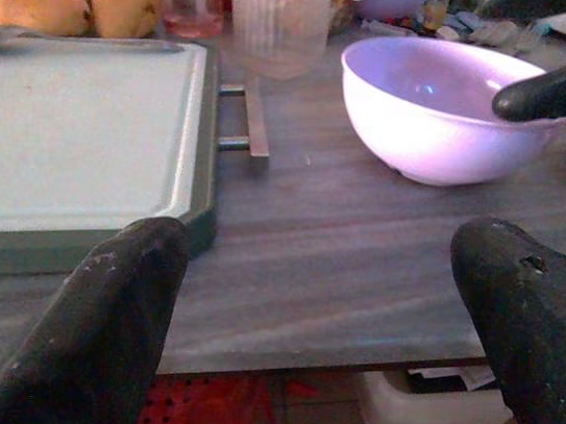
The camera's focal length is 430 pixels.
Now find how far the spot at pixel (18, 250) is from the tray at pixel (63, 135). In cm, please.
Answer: 9.2 centimetres
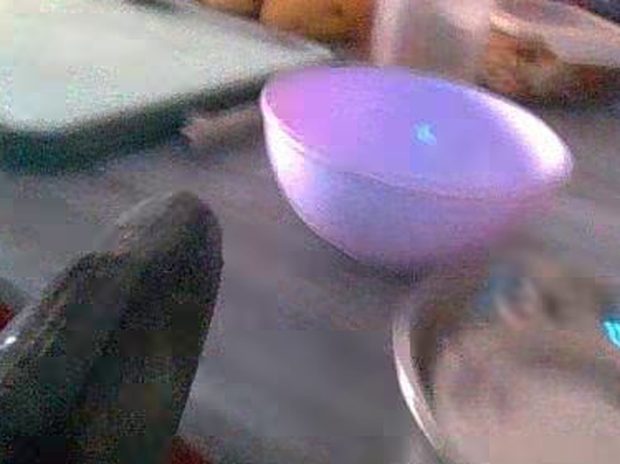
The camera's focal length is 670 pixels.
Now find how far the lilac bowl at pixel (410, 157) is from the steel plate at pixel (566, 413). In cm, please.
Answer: 15.7 centimetres
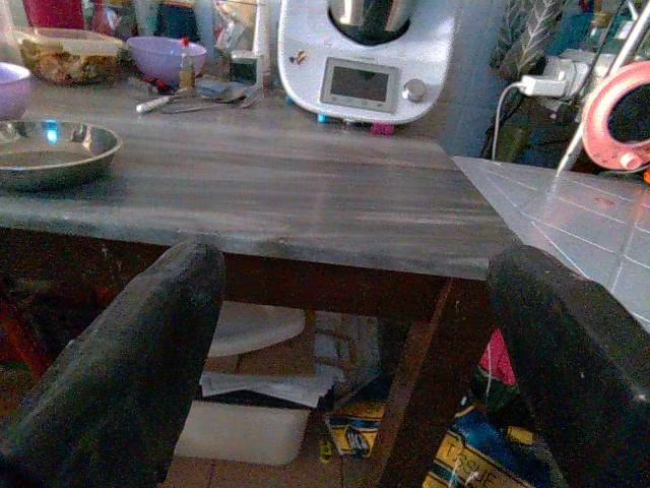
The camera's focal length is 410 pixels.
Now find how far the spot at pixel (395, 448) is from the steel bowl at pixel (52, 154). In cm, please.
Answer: 48.0 centimetres
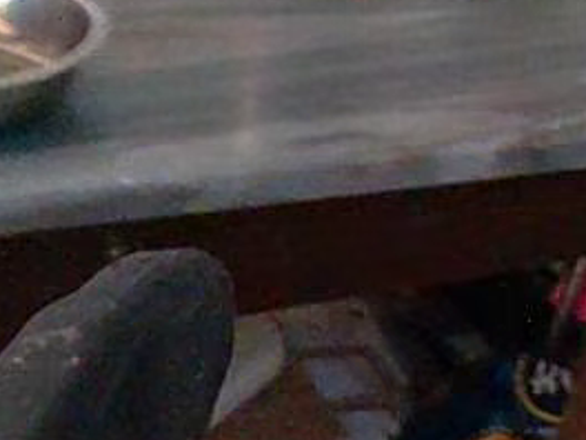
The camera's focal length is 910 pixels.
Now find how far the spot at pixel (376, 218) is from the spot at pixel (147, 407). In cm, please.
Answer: 28.8 centimetres
